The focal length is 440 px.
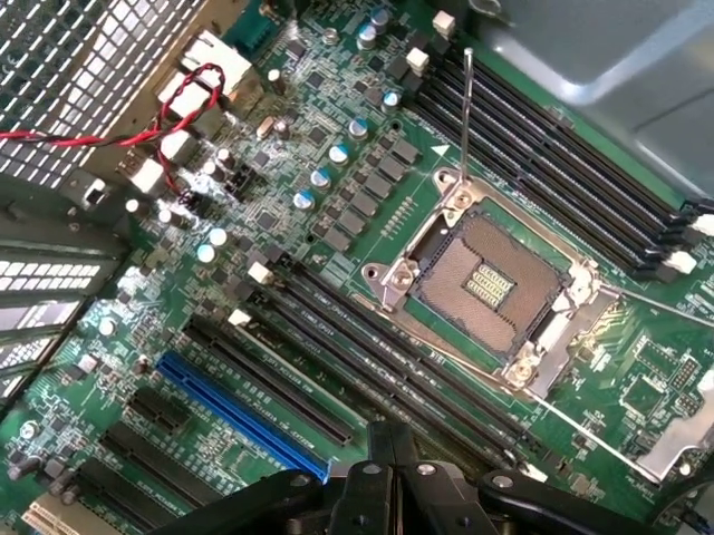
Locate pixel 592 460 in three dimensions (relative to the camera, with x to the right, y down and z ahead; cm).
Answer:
(11.3, 9.0, 20.7)

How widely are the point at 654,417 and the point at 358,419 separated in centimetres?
14.2

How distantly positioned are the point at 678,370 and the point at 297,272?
18.8 centimetres

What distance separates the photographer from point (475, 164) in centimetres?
20.8

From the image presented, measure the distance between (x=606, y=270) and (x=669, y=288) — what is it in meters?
0.033

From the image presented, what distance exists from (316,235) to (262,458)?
107mm

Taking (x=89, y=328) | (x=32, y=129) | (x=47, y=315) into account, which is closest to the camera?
(x=32, y=129)

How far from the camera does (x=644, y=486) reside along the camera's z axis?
8.15 inches

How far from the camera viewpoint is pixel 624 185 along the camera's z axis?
0.669ft

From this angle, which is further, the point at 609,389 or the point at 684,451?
the point at 609,389

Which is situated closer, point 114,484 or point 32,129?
point 32,129

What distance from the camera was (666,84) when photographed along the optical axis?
164mm

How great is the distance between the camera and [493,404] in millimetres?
205

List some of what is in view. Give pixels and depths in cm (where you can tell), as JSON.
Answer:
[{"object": "large green motherboard", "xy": [335, 168], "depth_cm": 20.6}, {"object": "red-black wire", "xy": [146, 136]}, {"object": "silver processor socket", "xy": [490, 278], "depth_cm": 20.8}]

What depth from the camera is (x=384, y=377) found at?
205 mm

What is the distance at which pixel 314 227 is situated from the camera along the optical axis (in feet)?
0.670

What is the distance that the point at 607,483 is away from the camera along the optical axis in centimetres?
20.7

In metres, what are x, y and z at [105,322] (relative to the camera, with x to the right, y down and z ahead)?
(-0.115, 0.023, 0.200)
